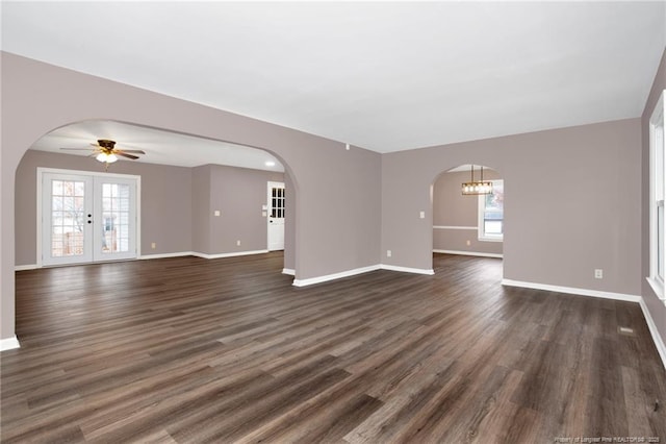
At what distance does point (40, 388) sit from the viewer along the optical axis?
211 cm

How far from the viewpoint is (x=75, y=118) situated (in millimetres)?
2953

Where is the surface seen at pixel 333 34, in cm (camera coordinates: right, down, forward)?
(0, -141, 240)

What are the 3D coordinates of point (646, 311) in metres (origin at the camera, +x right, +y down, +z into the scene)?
(3.55, 1.01, 3.60)

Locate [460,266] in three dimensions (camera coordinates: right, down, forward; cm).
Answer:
(293, 102, 731)

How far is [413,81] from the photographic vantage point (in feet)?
10.6

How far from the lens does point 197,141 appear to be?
5.84 meters

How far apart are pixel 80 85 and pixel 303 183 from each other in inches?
115

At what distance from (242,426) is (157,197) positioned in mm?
8164

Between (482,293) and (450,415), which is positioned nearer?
(450,415)

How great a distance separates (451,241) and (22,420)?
31.9 ft

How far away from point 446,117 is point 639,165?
8.67 feet

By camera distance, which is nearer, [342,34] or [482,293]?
[342,34]

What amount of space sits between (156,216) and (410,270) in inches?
264

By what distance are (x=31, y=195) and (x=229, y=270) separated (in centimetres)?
438

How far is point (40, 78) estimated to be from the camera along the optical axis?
280 centimetres

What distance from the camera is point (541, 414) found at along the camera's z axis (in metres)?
1.86

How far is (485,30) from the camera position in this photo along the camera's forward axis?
2336 mm

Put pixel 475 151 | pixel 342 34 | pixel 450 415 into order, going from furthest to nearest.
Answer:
pixel 475 151, pixel 342 34, pixel 450 415

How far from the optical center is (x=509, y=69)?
2945mm

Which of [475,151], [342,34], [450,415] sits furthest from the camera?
[475,151]

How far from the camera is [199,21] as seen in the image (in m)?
2.26

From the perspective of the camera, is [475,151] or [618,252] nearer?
[618,252]
